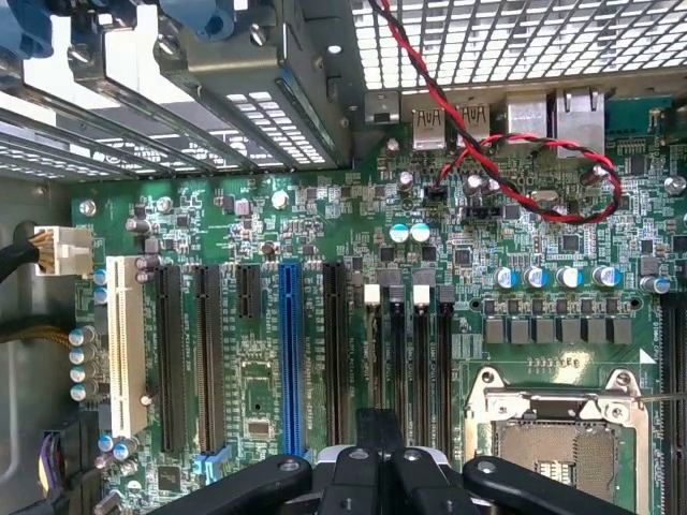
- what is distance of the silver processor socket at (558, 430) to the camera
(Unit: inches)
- 7.3 inches or so.
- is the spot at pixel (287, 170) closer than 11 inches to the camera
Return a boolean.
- True
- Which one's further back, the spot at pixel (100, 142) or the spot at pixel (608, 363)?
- It's the spot at pixel (608, 363).
